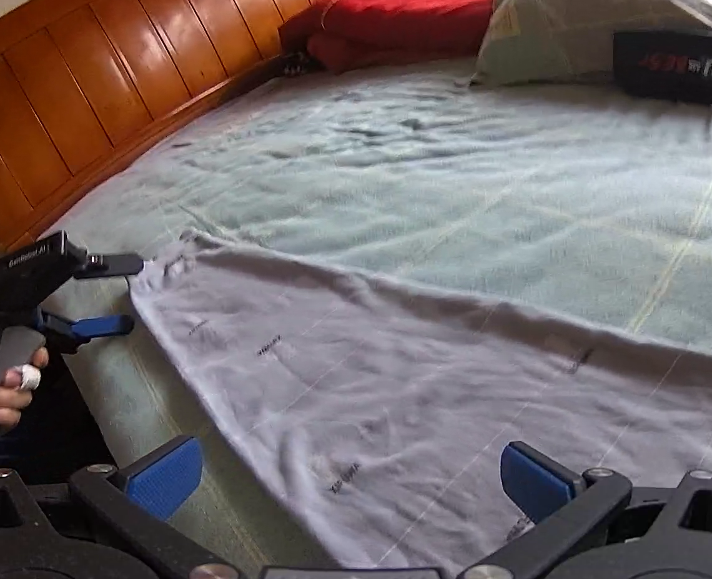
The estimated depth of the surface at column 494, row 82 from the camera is 0.62 m.
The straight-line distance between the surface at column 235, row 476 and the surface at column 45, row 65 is 1.12 m.
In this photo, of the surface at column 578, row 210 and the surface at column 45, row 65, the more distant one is the surface at column 45, row 65.
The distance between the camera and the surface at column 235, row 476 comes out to 0.23 m.
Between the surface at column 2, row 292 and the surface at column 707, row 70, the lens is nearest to the surface at column 2, row 292.
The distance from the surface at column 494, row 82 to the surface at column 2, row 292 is 0.66 m.
